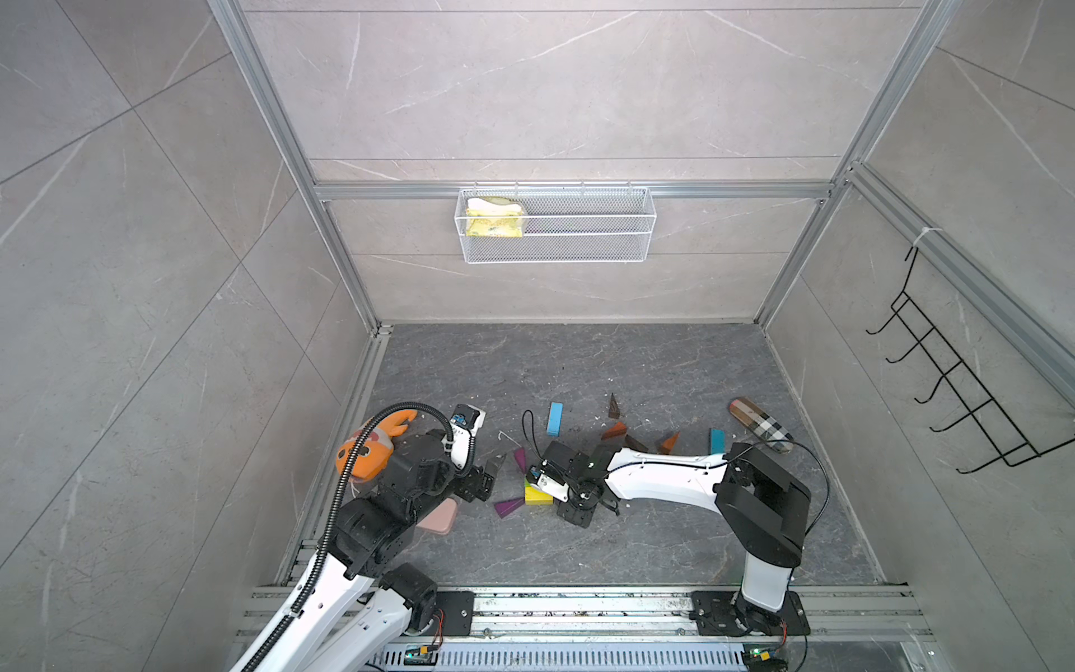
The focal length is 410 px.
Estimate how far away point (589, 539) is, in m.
0.837
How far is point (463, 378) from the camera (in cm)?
110.8
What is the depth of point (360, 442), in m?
0.483
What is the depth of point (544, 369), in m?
1.120
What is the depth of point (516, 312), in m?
1.244
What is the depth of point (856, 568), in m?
0.802
